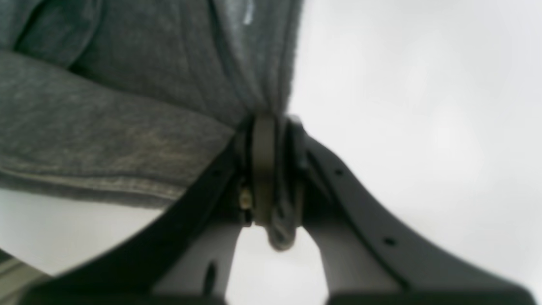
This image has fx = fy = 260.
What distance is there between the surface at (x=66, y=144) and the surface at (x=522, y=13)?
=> ~20.7 centimetres
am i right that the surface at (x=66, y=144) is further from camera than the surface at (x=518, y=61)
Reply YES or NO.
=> YES
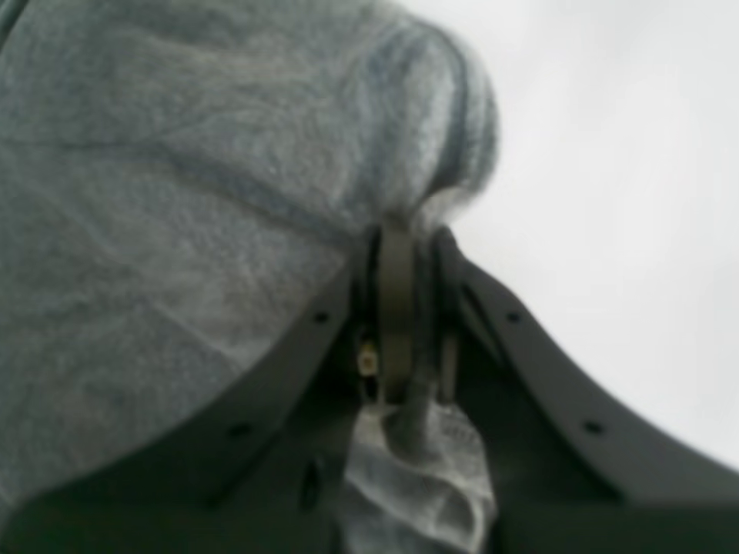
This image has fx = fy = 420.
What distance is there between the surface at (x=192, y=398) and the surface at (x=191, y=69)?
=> ~10.2 centimetres
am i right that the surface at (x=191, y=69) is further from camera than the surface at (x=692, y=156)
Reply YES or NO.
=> NO
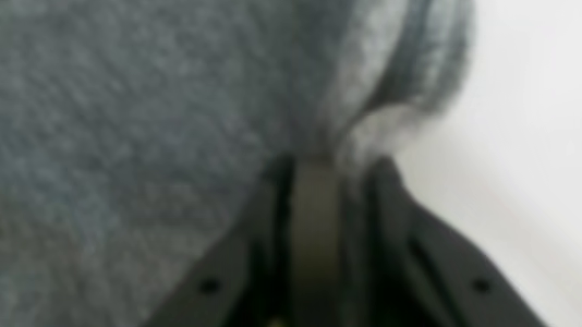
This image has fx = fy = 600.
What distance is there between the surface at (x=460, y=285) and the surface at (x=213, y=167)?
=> ~6.3 centimetres
